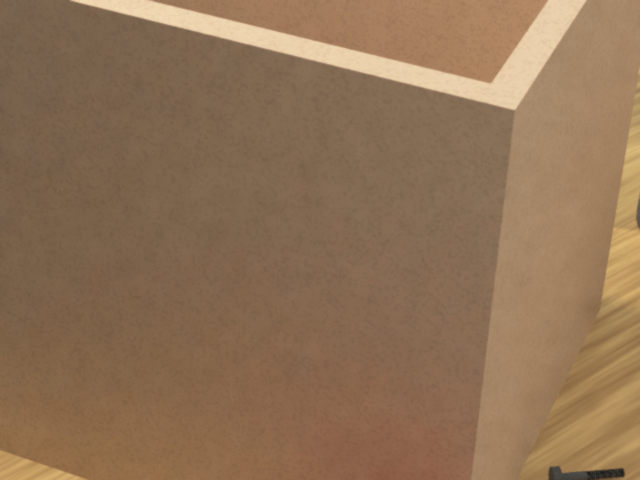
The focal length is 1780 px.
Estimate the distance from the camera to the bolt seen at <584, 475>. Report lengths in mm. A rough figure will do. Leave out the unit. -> 726
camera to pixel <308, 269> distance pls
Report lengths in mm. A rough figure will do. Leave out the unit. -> 615
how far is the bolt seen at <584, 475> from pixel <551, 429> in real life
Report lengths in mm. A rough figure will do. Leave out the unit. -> 36
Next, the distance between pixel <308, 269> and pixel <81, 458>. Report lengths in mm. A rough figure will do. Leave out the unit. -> 158
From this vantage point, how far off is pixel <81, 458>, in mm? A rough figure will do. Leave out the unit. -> 717
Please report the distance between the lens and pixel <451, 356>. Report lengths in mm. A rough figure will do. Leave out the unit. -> 610
